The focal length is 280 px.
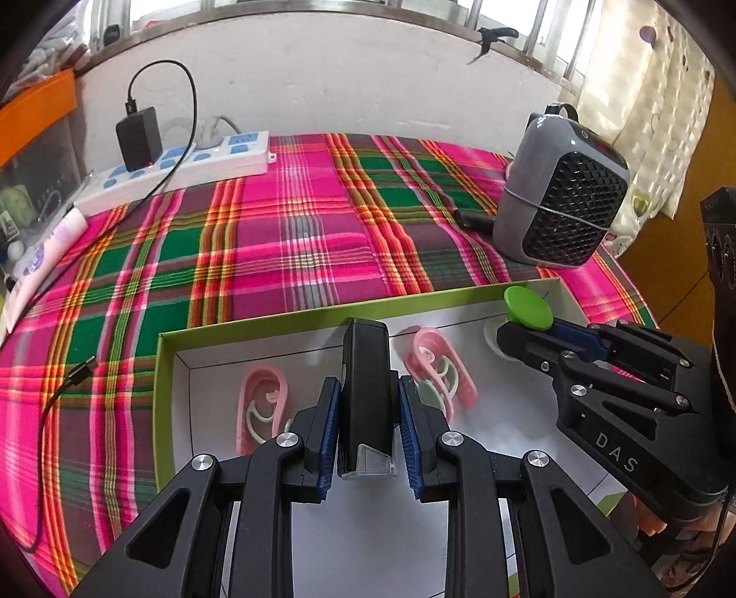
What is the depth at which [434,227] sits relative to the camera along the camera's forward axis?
8.98 inches

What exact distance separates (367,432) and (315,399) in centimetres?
4.3

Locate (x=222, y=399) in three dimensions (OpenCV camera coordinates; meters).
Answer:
(-0.072, 0.043, 0.123)

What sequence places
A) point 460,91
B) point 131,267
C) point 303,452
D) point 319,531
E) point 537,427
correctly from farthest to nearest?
point 460,91 > point 131,267 > point 537,427 > point 319,531 > point 303,452

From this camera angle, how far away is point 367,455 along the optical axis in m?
0.091

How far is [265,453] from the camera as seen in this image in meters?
0.068

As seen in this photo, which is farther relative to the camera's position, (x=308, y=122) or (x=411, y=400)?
(x=308, y=122)

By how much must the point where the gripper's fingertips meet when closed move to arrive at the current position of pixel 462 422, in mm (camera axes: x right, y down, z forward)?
(50, 22, 4)

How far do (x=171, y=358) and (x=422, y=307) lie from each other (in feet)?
0.413

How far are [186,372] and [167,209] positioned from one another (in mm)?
179

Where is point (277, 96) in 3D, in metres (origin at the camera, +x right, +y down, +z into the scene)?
(-0.135, -0.322, 0.315)

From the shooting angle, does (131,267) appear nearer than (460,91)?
Yes

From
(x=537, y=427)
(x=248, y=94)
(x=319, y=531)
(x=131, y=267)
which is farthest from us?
(x=248, y=94)

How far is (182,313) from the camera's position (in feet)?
0.480

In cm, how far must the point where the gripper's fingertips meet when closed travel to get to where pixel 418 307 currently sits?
4.6

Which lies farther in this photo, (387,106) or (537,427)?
(387,106)

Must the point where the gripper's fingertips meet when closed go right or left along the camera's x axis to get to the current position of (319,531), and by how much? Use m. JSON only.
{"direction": "left", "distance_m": 0.021}

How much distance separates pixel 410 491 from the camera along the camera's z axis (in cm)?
11.2

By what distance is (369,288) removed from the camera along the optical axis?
0.179m

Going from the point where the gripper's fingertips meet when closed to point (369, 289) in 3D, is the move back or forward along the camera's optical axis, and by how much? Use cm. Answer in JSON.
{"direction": "forward", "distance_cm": 4.8}

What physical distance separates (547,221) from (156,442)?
0.860 ft

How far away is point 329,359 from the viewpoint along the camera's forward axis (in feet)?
0.472

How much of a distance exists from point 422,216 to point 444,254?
2.01 inches

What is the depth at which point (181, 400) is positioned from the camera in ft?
0.358

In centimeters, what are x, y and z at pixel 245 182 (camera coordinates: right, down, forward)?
(-11.9, -12.7, 23.7)

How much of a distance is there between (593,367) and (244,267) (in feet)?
0.670

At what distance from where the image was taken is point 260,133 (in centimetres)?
26.2
